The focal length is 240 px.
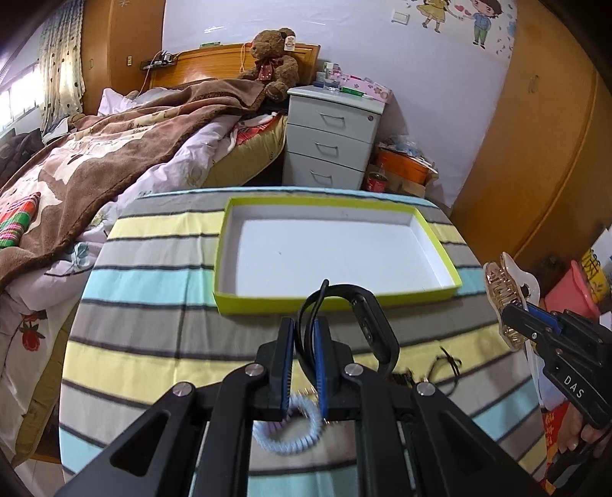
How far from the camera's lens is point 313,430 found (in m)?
0.15

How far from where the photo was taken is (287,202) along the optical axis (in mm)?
303

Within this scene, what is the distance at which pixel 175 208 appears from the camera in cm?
31.1

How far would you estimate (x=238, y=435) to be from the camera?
0.05m

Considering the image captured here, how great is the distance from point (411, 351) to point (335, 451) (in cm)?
12.6

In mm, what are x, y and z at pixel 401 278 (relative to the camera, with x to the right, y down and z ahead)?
(123, 19, 274)

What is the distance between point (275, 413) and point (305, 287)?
0.605ft

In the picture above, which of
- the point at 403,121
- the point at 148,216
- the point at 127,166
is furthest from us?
the point at 403,121

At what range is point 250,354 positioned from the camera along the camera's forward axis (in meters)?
0.19

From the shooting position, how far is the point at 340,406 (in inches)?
2.56

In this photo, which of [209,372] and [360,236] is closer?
[209,372]

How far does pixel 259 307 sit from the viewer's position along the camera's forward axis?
0.21m

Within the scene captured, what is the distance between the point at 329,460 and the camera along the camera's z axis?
13.9 centimetres

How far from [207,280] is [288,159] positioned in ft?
3.11

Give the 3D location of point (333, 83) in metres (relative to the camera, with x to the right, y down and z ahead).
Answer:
(0.147, -0.849, 0.869)

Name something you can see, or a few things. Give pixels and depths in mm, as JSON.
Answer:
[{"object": "grey three-drawer nightstand", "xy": [331, 139], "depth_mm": 902}, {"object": "teddy bear", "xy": [274, 61], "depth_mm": 823}]

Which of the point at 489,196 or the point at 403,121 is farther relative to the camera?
the point at 403,121

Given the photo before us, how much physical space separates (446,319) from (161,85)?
2.27 m
